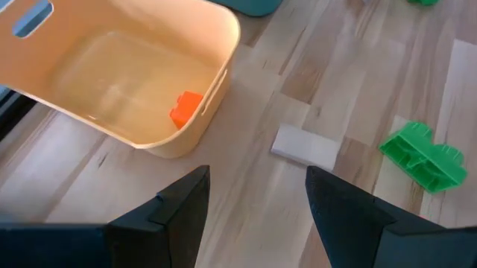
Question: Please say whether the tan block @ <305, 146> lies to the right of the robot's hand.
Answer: yes

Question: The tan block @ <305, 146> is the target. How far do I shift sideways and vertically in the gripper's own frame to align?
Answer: 5.2 centimeters to the right; 3.3 centimeters down

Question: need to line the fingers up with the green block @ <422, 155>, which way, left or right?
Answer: right

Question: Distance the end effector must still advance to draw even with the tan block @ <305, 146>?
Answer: 12.0 centimeters

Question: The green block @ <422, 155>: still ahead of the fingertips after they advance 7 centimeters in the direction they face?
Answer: yes

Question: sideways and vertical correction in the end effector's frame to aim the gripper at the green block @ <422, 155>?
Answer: 15.4 centimeters to the right; 3.5 centimeters down

